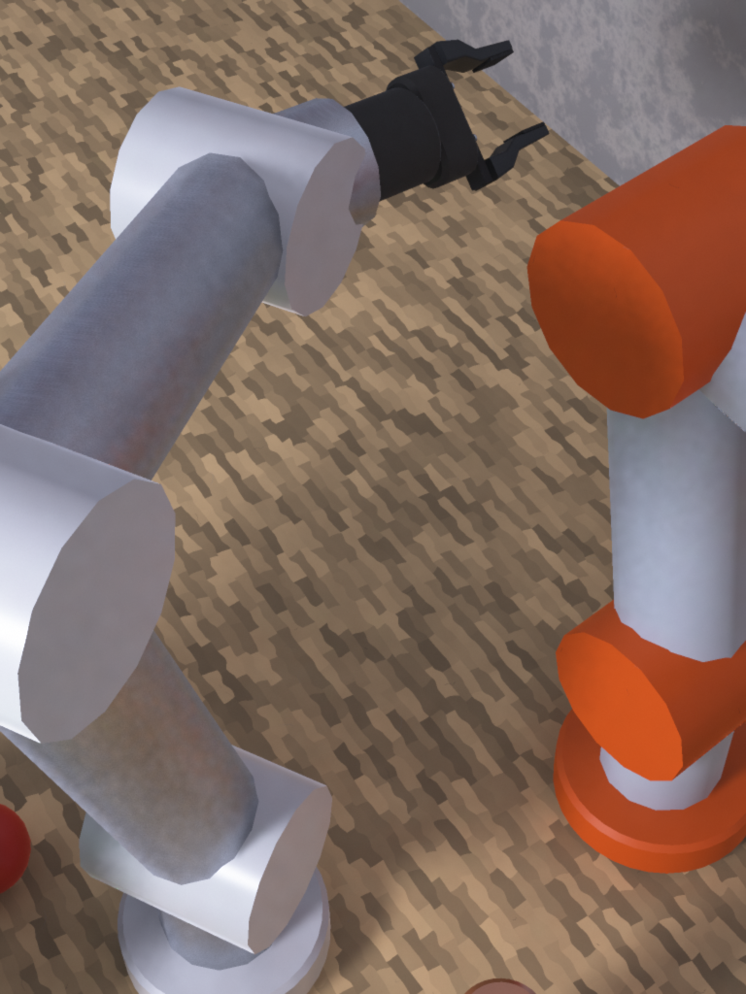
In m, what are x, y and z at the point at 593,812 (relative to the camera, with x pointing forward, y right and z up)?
(1.066, 0.147, -0.210)

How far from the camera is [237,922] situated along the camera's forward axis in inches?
35.13

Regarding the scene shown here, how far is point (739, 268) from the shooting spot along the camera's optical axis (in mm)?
763

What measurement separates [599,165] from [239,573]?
59.5cm

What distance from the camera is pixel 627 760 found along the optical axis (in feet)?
3.299

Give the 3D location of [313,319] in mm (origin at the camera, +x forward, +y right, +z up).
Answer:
(1435, -53, 158)

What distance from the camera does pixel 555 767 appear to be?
1.104 meters

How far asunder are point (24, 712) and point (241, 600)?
0.674 meters

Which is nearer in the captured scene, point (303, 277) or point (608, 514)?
point (303, 277)

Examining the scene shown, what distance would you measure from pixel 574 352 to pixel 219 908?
36.4cm

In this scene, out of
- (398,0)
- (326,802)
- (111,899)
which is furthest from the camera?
(398,0)

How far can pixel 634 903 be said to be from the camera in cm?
106.1

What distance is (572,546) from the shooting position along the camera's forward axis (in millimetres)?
1260

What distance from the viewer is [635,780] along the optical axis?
1.052m

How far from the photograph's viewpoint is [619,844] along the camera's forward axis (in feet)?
3.474

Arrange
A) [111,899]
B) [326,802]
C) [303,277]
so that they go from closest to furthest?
[303,277]
[326,802]
[111,899]

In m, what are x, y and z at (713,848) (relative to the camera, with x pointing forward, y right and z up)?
(1.057, 0.224, -0.232)

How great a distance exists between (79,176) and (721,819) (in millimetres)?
901

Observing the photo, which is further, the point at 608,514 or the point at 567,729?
the point at 608,514

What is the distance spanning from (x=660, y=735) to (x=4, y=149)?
0.975m

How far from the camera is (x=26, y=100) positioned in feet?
5.439

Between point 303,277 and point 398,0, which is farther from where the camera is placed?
point 398,0

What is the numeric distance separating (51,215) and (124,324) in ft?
2.908
